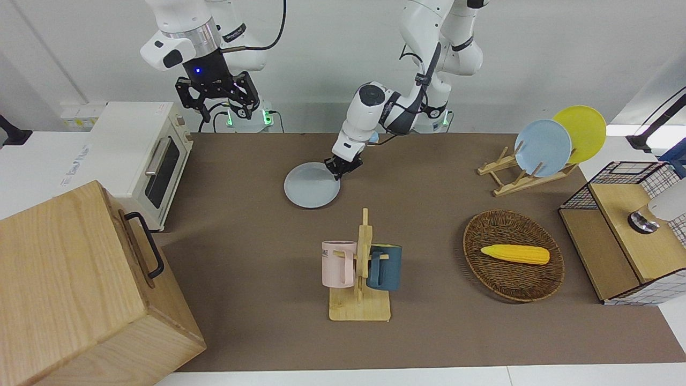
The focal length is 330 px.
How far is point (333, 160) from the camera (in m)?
1.015
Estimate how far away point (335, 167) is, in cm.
107.2
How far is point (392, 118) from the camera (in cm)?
90.3
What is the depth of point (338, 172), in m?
1.065
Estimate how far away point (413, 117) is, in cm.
89.8
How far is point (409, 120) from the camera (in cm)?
89.7
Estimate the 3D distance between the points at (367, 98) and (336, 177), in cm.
33.8
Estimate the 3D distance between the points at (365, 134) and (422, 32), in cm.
29.0
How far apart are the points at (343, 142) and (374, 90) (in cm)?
16.3
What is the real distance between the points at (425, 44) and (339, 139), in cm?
32.8
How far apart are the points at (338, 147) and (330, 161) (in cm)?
11.6
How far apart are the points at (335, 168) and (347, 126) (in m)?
0.203
